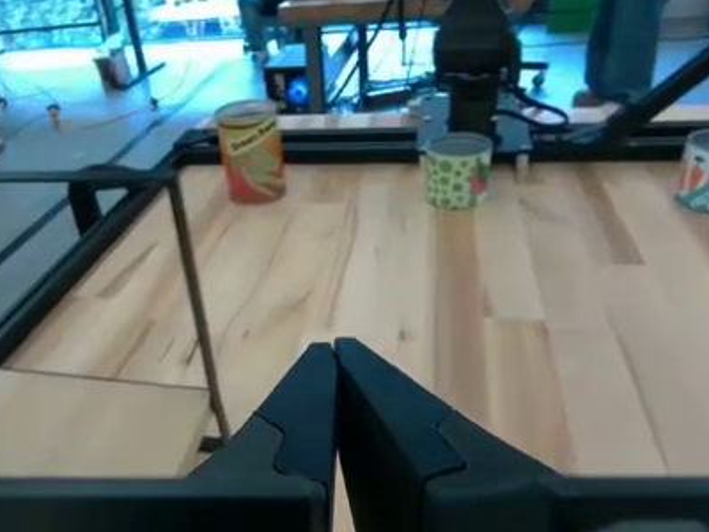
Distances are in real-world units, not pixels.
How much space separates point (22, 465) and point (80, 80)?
4578 mm

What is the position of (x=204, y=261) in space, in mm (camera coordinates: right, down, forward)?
(-142, -4, 527)

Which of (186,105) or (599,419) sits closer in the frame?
(599,419)

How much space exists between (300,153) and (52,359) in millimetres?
402

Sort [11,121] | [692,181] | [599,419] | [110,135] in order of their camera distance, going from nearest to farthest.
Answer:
[599,419] → [692,181] → [110,135] → [11,121]

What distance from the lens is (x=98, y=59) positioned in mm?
3611

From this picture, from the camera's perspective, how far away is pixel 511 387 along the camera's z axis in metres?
0.387

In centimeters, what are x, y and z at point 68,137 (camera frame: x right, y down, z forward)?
(-167.0, -75.3, 315.3)

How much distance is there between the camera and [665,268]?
1.625 ft

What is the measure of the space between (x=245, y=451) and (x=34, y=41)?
4.921 m

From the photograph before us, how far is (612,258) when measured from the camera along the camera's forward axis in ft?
1.684

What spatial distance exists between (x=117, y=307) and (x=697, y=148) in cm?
53.9

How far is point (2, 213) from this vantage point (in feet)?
8.227

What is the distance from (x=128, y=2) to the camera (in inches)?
140.82

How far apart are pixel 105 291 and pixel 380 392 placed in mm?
463

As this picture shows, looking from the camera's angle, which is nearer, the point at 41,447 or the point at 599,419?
the point at 41,447

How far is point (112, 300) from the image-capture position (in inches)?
18.75

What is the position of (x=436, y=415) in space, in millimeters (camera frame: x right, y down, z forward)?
(10, 19, 76)

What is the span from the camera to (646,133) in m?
0.688

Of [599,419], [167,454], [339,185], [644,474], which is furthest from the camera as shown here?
[339,185]

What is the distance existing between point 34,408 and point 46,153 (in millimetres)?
3151

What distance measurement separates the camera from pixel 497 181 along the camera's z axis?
647mm

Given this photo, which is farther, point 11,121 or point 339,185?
point 11,121
